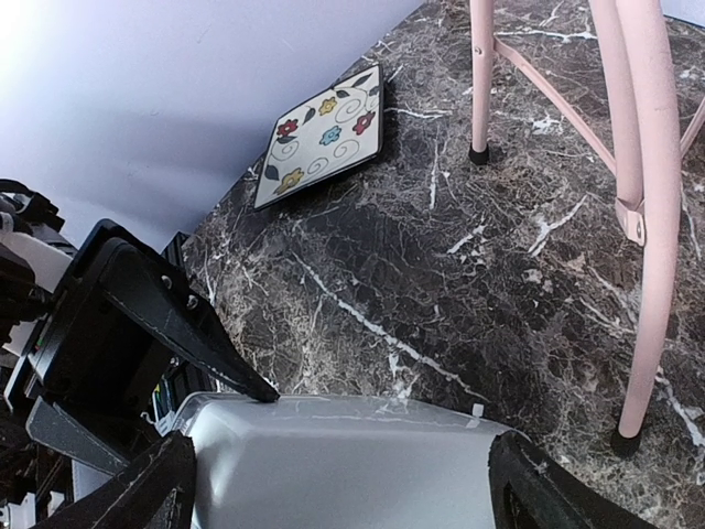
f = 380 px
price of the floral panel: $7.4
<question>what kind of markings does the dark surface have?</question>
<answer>white marble-like veins</answer>
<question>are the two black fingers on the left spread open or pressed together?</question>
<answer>spread open</answer>
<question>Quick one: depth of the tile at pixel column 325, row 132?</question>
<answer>roughly 0.508 meters</answer>
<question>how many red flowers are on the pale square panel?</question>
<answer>two red flowers</answer>
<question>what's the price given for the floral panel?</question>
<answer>$7.4</answer>
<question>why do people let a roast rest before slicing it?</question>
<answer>resting helps the meat hold on to its juices when you cut it.</answer>
